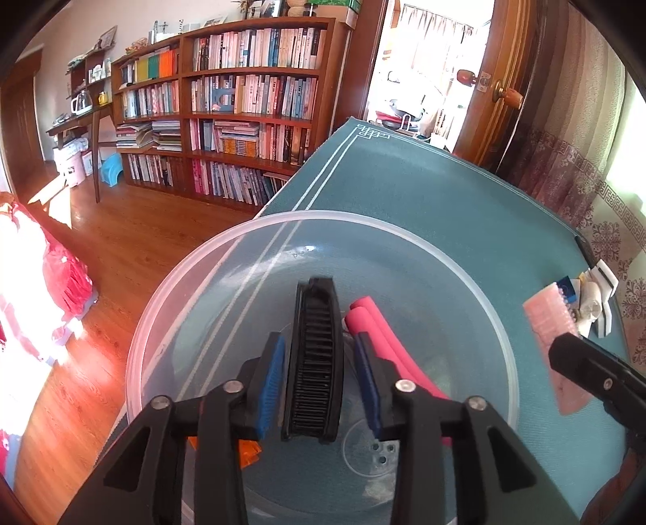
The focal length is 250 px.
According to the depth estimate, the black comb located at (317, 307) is 0.14m from the camera.
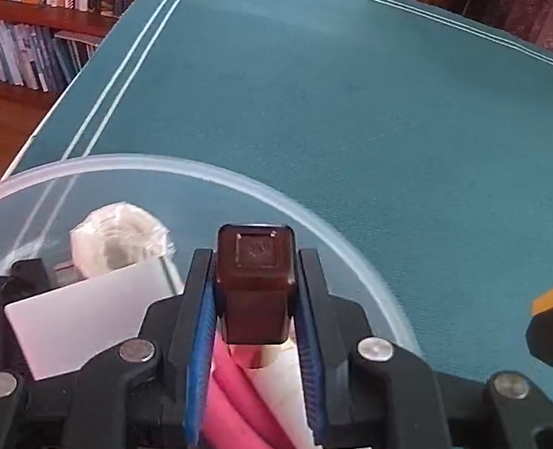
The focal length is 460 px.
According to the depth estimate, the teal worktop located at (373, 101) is 0.36m from the camera.
